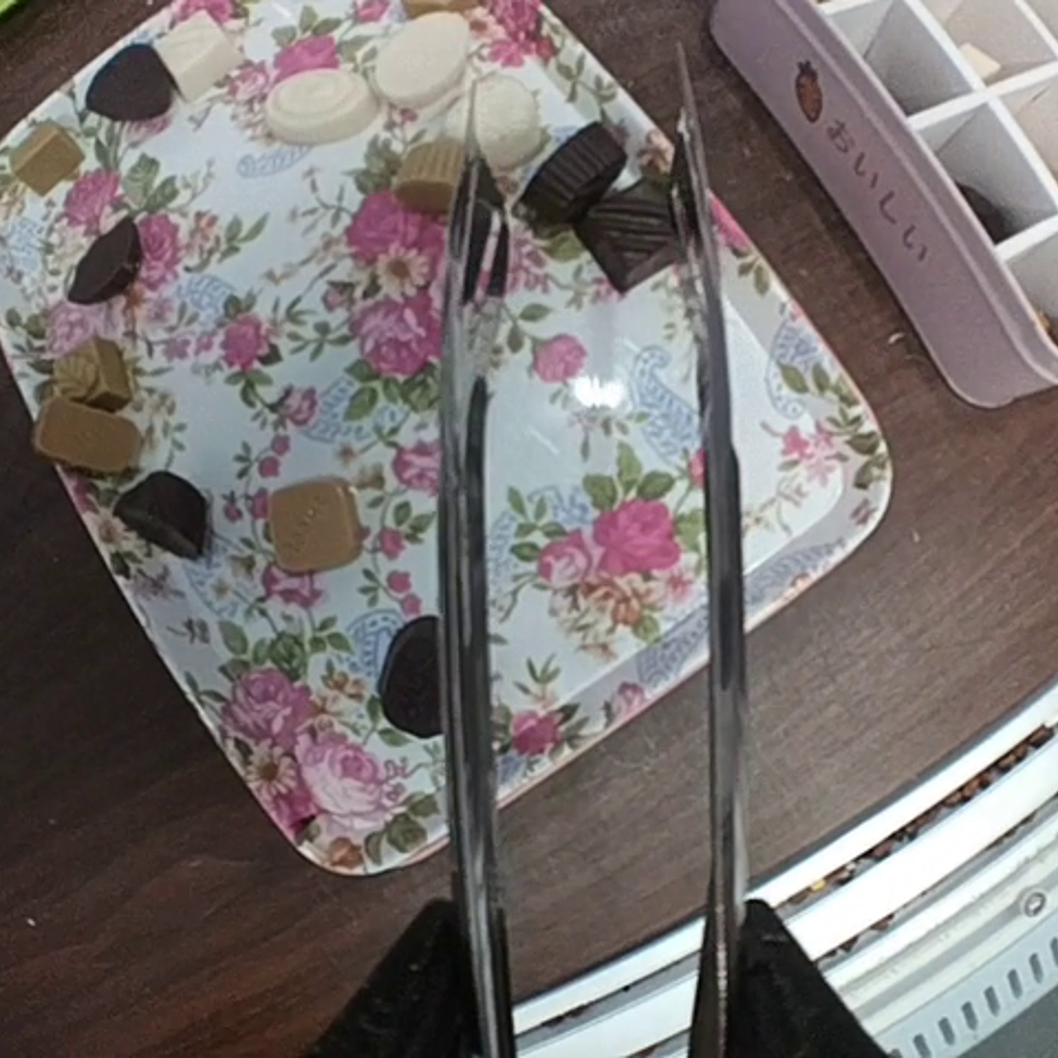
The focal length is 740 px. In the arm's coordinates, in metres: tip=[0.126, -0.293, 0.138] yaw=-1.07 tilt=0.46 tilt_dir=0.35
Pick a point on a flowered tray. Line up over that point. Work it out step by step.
Flowered tray: at (276, 320)
Going straight down, the gripper lands at: (566, 752)
Error right in the image ≈ -0.091 m
Error up in the image ≈ 0.127 m
Image right, in the arm's axes = (cos(yaw), sin(yaw)) = (cos(-1.07), sin(-1.07)) = (0.480, -0.877)
Image up, in the arm's axes = (-sin(yaw), cos(yaw)) = (0.877, 0.480)
Move = error right × image right + error up × image up = -0.091 × (0.480, -0.877) + 0.127 × (0.877, 0.480) = (0.068, 0.141) m
New position = tip + move = (0.126, -0.293) + (0.068, 0.141) = (0.194, -0.152) m
Distance to move = √(0.068² + 0.141²) = 0.157 m
Lined up before moving (within 0.02 m)? 0.157 ≥ 0.02, so no
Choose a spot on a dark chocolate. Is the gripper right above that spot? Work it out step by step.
Dark chocolate: at (131, 89)
Going straight down, the gripper lands at: (566, 752)
Error right in the image ≈ -0.156 m
Error up in the image ≈ 0.215 m
Image right, in the arm's axes = (cos(yaw), sin(yaw)) = (cos(-1.07), sin(-1.07)) = (0.480, -0.877)
Image up, in the arm's axes = (-sin(yaw), cos(yaw)) = (0.877, 0.480)
Move = error right × image right + error up × image up = -0.156 × (0.480, -0.877) + 0.215 × (0.877, 0.480) = (0.114, 0.240) m
New position = tip + move = (0.126, -0.293) + (0.114, 0.240) = (0.240, -0.053) m
Distance to move = √(0.114² + 0.240²) = 0.266 m
Lined up (within 0.02 m)? 0.266 ≥ 0.02, so no
